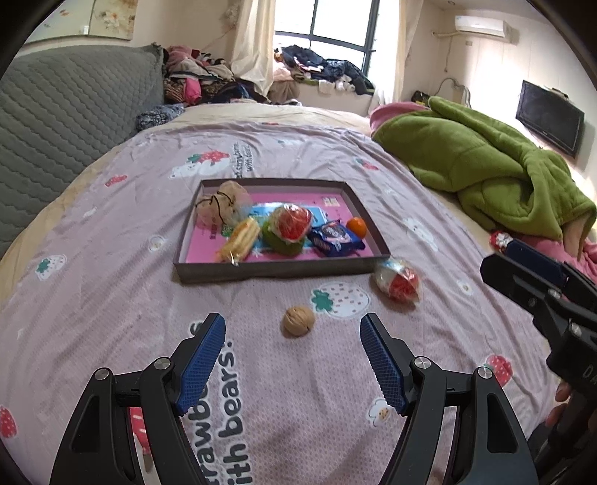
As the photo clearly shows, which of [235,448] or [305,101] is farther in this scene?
[305,101]

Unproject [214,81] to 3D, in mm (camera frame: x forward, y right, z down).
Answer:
(1386, -650, -1418)

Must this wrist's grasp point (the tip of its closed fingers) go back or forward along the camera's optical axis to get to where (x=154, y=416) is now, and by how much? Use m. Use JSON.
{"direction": "back", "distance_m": 0.084}

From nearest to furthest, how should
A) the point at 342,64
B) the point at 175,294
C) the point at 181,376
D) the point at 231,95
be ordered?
the point at 181,376
the point at 175,294
the point at 231,95
the point at 342,64

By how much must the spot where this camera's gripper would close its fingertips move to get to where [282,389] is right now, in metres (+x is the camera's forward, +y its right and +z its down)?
(0.059, -0.011, 0.090)

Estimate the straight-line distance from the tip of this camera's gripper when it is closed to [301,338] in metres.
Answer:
0.113

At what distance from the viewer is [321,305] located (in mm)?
268

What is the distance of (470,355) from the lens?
0.215 metres

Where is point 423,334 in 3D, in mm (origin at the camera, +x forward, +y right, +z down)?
(248, 163, 100)

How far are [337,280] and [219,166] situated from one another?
1.330 feet

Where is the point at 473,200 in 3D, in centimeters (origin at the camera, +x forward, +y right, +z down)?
(51.2, 52.2, -16.4)

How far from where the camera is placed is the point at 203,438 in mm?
141

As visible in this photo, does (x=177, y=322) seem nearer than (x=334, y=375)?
No

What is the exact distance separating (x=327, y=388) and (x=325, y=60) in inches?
130.14

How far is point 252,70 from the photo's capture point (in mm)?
1681

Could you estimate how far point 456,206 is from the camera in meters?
0.556

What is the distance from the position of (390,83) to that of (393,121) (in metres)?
2.198

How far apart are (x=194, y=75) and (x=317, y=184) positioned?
5.615 ft

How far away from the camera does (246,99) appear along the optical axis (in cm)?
155.3

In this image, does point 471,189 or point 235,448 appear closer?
point 235,448

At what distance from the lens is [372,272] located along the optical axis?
0.323 meters

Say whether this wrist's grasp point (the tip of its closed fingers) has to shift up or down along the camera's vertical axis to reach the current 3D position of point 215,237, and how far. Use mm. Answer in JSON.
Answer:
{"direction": "up", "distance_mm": 63}

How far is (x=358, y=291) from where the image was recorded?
292 millimetres

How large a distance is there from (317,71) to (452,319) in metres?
2.969

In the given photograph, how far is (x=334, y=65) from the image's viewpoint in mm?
2093

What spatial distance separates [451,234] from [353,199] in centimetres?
23.4

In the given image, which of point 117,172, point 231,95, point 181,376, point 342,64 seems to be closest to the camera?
point 181,376
